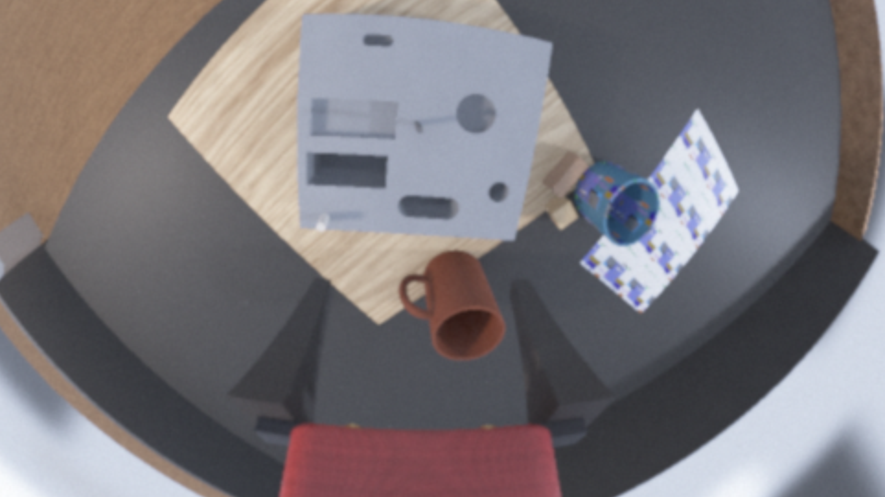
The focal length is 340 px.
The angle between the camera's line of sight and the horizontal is 60°.
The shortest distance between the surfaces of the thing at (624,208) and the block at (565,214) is 11 millimetres.
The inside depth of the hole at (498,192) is 25 millimetres.
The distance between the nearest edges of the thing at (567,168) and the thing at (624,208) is 18 millimetres.
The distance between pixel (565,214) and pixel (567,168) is 58 millimetres.
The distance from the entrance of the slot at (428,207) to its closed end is 40 millimetres.
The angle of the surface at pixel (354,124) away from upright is 89°.
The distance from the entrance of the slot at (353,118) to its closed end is 10 millimetres.
